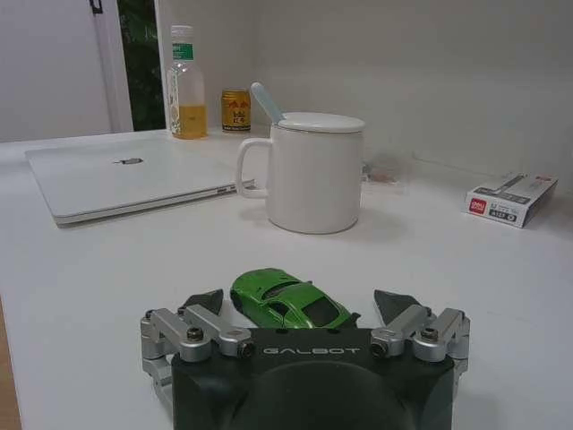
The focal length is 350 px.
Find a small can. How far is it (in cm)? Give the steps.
Pixel: (235, 110)
Endpoints: (235, 89), (235, 131)
Apparent span = 131 - 89 = 42 px
Actual span ≈ 8.7 cm
Distance = focal length * actual span / apparent span = 350 * 8.7 / 42 = 72.5 cm
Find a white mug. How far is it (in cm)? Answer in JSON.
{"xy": [313, 170], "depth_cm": 29.4}
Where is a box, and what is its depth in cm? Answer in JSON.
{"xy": [510, 199], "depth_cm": 35.0}
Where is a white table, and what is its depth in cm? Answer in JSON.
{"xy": [107, 269], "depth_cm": 25.0}
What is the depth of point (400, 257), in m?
0.281
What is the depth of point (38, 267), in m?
0.250
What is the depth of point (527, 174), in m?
0.478
